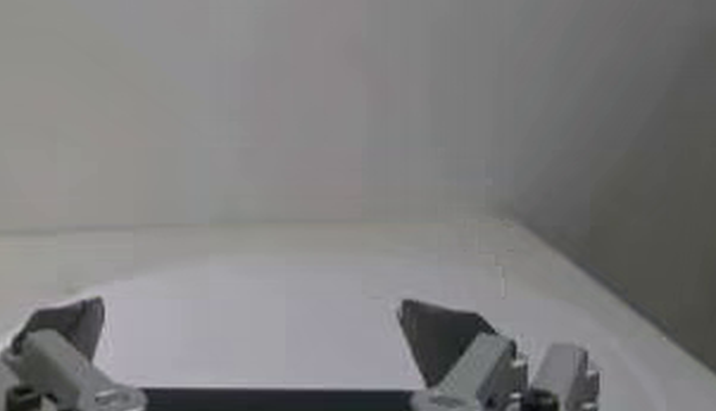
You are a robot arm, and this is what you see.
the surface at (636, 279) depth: 776 mm
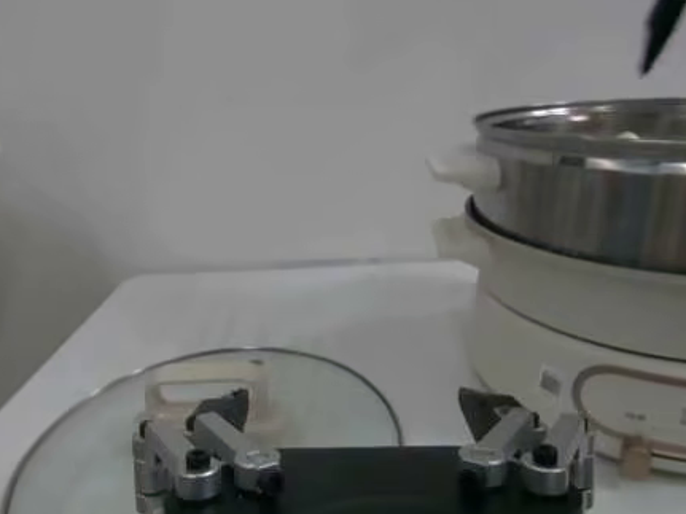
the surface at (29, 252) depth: 729 mm
